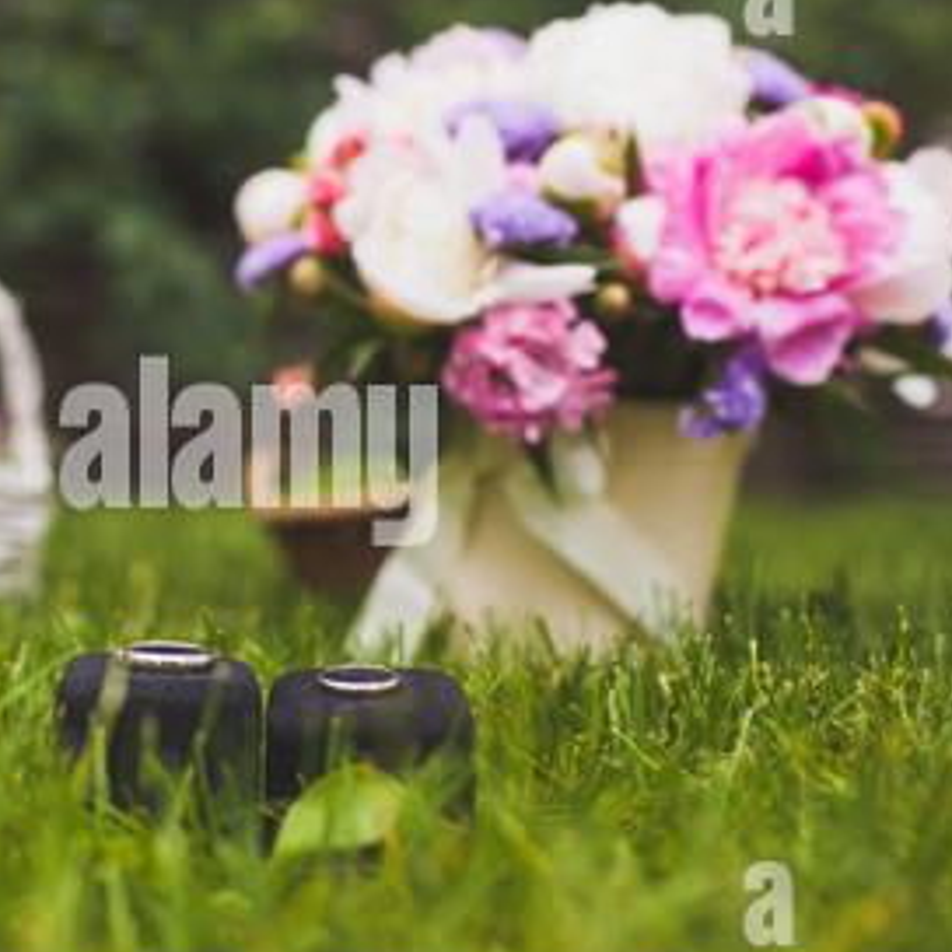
The real-world length of the white flower pot comes to approximately 0.163 m.
